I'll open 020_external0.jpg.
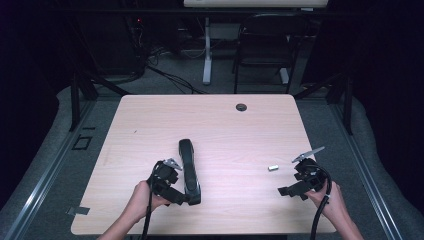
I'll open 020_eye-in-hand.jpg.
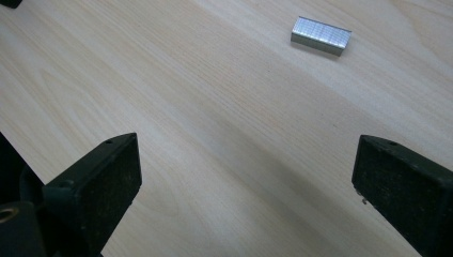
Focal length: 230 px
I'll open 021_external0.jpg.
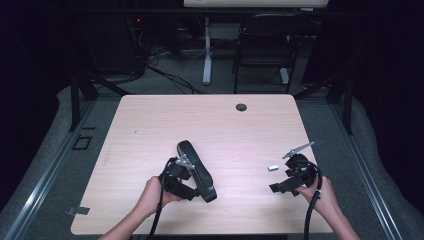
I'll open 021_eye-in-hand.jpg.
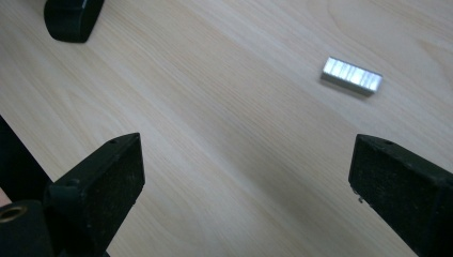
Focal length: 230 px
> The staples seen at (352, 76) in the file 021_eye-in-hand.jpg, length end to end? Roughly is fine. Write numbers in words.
Three centimetres
